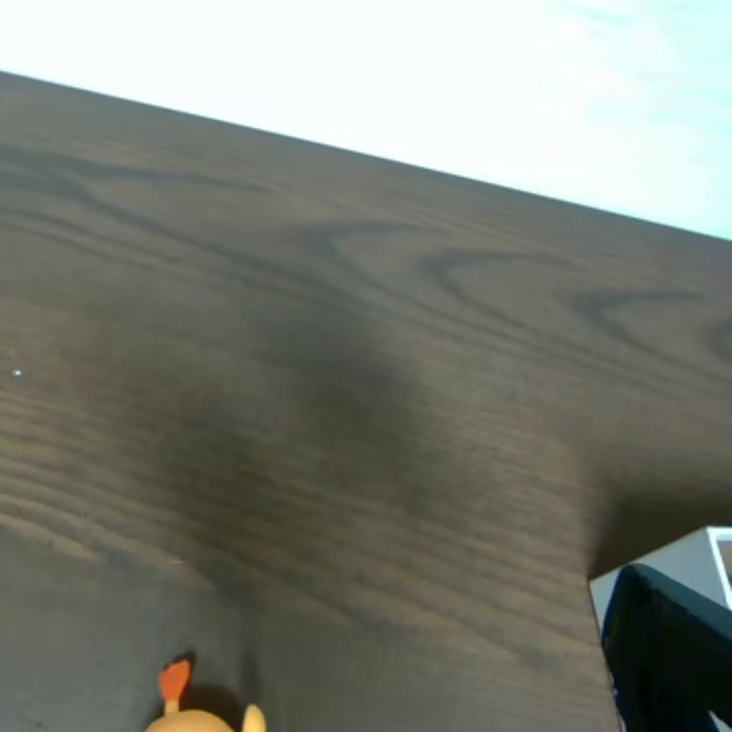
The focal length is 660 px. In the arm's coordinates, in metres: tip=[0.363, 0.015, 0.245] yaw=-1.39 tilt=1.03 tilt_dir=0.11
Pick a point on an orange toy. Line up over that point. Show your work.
Orange toy: pixel (175, 684)
Where the gripper would land: (214, 727)
Gap right in the picture ≈ -0.019 m
Gap up in the picture ≈ 0.018 m
Picture right, in the arm's axes = (cos(yaw), sin(yaw)) = (cos(-1.39), sin(-1.39)) = (0.180, -0.984)
Picture up, in the arm's axes = (-sin(yaw), cos(yaw)) = (0.984, 0.180)
Move = gap right × picture right + gap up × picture up = -0.019 × (0.180, -0.984) + 0.018 × (0.984, 0.180) = (0.014, 0.022) m
New position = tip + move = (0.363, 0.015) + (0.014, 0.022) = (0.377, 0.037) m
Length of the move = √(0.014² + 0.022²) = 0.026 m
Already lined up (within 0.02 m)? 0.026 ≥ 0.02, so no
